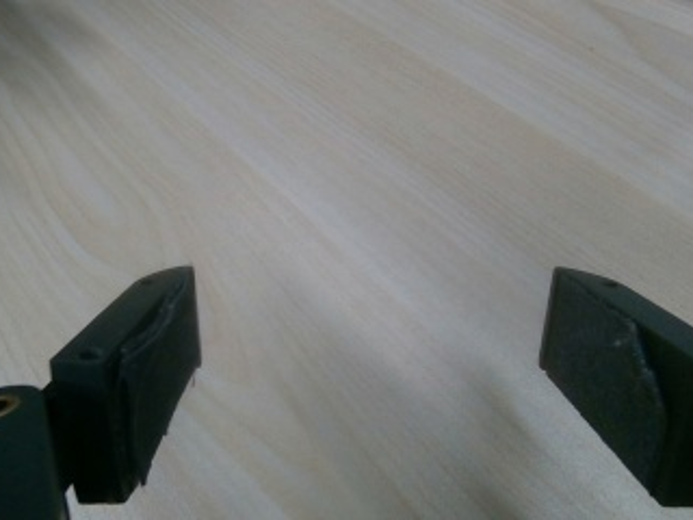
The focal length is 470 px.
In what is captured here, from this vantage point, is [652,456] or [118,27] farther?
[118,27]

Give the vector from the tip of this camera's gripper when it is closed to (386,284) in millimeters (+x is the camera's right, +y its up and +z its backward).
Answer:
(8, -1, -28)

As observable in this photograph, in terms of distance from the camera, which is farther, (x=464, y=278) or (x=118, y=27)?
(x=118, y=27)

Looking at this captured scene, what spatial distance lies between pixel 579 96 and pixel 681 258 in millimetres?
68

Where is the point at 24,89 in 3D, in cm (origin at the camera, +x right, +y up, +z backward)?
(-13.5, 7.2, -19.1)

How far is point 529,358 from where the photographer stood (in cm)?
12.8

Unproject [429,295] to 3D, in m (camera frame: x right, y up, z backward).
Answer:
(0.024, -0.010, -0.138)

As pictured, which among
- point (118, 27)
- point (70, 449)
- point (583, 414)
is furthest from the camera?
point (118, 27)

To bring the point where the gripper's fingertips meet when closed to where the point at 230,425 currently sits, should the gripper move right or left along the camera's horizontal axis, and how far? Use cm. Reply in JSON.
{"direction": "left", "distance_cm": 3.5}

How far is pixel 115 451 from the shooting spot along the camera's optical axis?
63 mm

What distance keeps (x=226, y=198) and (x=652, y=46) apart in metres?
0.169

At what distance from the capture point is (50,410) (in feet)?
0.201

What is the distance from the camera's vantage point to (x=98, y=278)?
147 millimetres

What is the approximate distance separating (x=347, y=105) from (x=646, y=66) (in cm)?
11.1

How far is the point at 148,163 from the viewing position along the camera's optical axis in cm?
16.8

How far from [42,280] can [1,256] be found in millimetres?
20

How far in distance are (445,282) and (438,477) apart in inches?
2.08

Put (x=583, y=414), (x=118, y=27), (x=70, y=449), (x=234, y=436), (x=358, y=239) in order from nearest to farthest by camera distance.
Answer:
(x=70, y=449) → (x=583, y=414) → (x=234, y=436) → (x=358, y=239) → (x=118, y=27)

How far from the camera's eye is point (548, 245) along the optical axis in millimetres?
144

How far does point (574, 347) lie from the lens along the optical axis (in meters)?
0.091

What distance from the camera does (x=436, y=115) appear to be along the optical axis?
17.1 centimetres

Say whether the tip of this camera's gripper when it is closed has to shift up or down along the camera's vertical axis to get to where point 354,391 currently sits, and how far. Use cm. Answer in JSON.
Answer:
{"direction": "down", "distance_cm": 2.9}

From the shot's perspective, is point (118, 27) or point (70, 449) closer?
point (70, 449)

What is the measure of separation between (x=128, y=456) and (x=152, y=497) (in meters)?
0.063

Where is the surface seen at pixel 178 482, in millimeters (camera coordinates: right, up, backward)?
(-43, -57, -118)

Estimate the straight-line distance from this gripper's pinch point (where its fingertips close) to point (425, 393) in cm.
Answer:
3.6

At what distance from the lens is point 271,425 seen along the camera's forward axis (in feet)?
0.405
